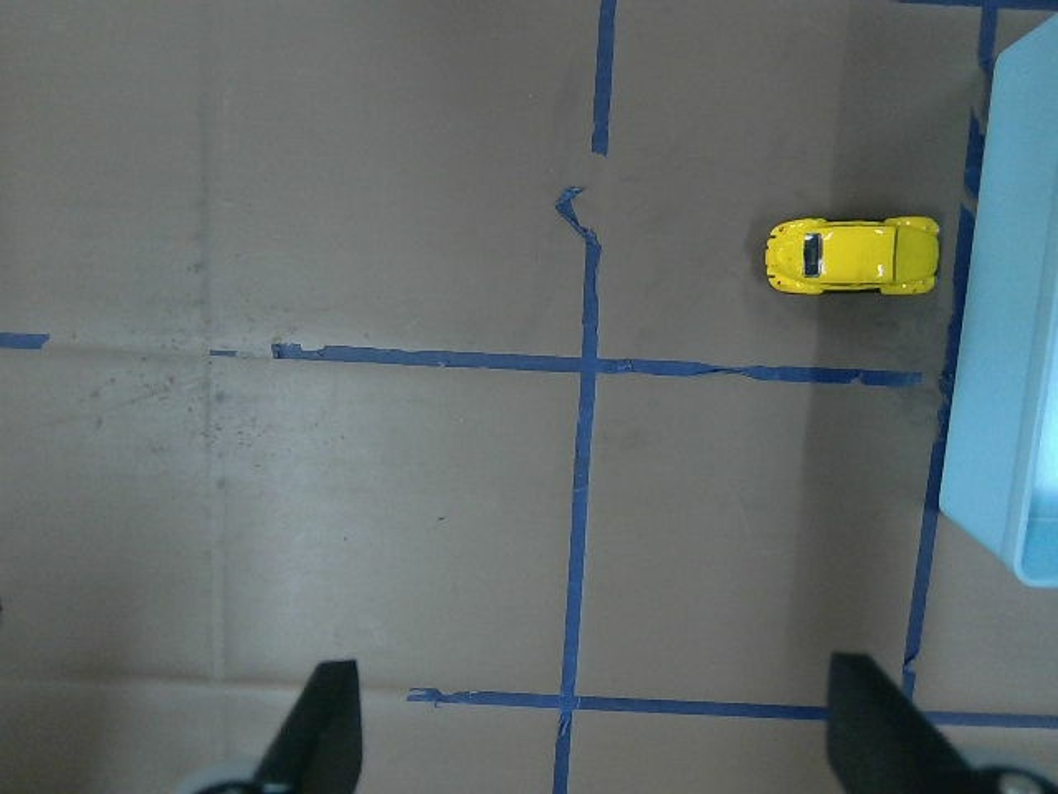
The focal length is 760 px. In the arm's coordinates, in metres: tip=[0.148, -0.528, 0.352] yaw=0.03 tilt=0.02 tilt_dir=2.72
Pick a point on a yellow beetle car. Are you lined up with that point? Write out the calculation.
Yellow beetle car: pixel (817, 255)
Spot straight below the gripper: (560, 437)
Error right in the image ≈ 0.158 m
Error up in the image ≈ 0.115 m
Image right, in the arm's axes = (cos(yaw), sin(yaw)) = (cos(0.03), sin(0.03)) = (1.000, 0.030)
Image up, in the arm's axes = (-sin(yaw), cos(yaw)) = (-0.030, 1.000)
Move = error right × image right + error up × image up = 0.158 × (1.000, 0.030) + 0.115 × (-0.030, 1.000) = (0.155, 0.120) m
Target = tip + move = (0.148, -0.528) + (0.155, 0.120) = (0.303, -0.408) m
Length of the move = √(0.155² + 0.120²) = 0.196 m
Lined up (within 0.02 m)? 0.196 ≥ 0.02, so no
